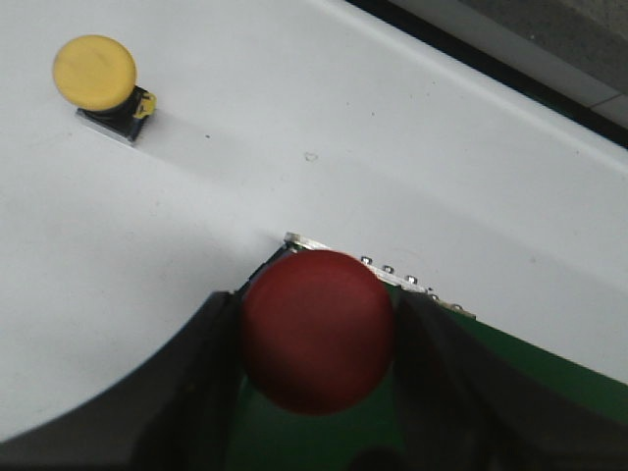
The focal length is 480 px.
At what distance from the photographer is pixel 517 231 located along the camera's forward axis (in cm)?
35.7

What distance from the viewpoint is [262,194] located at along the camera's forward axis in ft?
1.05

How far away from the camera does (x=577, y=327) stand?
357 millimetres

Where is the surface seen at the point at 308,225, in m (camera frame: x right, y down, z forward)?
(-0.004, 0.008, 0.324)

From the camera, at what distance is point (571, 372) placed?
27.3 centimetres

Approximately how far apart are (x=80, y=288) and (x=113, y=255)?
0.086ft

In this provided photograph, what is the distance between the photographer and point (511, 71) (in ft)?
1.21

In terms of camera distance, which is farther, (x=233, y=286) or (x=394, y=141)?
(x=394, y=141)

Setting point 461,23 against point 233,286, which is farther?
point 461,23

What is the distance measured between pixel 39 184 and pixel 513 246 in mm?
321

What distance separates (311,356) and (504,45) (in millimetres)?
305

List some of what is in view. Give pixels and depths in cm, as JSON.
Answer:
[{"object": "red button", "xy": [318, 329], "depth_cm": 11.0}]

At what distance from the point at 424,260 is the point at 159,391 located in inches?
11.11

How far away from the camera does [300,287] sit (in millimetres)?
113

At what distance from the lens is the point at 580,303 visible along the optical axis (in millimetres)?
360

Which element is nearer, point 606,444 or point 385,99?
point 606,444

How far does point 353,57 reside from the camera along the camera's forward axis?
0.35m

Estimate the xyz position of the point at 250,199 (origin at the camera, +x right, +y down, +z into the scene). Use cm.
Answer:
(-4.3, -0.9, 31.9)
